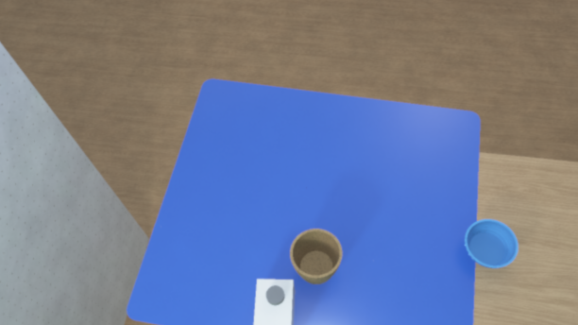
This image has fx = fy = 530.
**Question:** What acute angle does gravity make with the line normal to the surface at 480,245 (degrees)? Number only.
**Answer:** 0

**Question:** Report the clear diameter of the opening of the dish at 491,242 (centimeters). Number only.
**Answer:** 6.8

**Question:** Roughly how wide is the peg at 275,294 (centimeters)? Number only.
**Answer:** 2.5

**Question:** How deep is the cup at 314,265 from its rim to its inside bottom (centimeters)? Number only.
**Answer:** 5.4

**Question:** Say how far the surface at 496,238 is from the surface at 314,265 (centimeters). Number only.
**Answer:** 26.9

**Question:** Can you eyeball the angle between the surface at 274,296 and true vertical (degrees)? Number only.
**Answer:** 89

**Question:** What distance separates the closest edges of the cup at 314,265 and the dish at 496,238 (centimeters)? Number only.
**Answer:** 17.9

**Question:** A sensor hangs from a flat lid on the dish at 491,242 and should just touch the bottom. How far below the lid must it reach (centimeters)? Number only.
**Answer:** 2.2

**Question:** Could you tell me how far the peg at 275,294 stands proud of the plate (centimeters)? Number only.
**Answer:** 0.9

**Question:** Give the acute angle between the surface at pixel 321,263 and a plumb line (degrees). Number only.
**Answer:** 90

